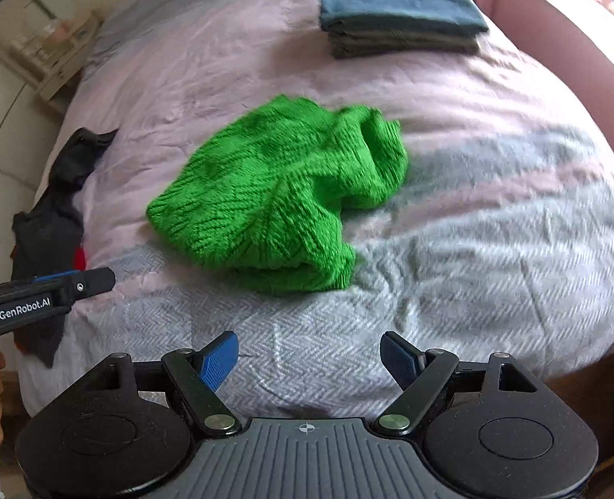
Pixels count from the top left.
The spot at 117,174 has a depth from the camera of 0.57 m.
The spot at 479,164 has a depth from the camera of 0.34 m.
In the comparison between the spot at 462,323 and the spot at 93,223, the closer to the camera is the spot at 462,323.
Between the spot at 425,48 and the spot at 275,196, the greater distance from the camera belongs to the spot at 425,48.
